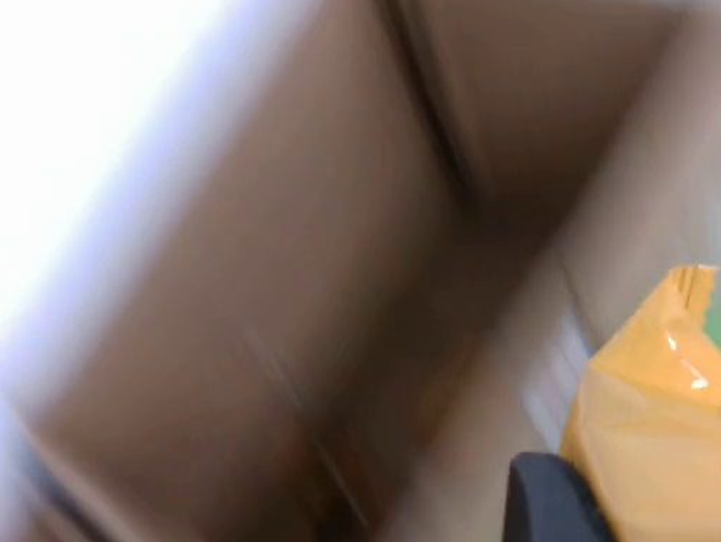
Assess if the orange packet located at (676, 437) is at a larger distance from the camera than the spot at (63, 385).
No.
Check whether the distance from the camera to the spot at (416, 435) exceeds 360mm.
Yes.
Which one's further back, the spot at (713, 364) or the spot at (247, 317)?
The spot at (247, 317).
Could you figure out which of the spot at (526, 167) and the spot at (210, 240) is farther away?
The spot at (526, 167).
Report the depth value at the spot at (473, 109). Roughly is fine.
496mm.
